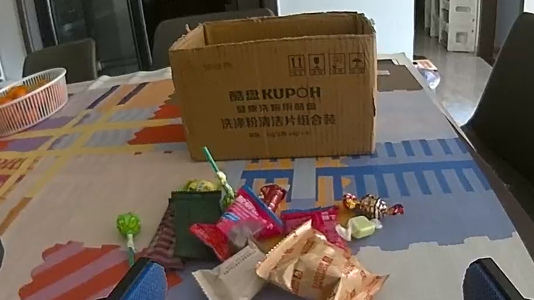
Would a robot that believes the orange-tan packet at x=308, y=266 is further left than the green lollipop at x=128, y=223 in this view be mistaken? yes
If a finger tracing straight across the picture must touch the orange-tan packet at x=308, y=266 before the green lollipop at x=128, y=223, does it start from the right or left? right
